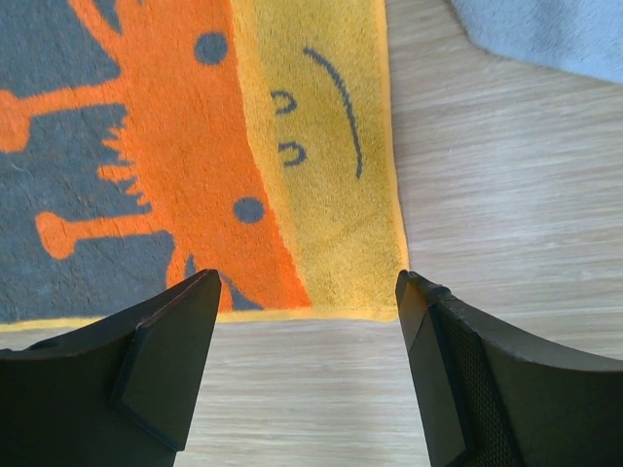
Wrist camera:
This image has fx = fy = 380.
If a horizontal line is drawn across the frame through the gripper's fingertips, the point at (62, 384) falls below it.
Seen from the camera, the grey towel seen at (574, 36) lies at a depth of 17.0 cm.
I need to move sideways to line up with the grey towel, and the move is 12.1 cm right.
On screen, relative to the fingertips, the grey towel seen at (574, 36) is higher.
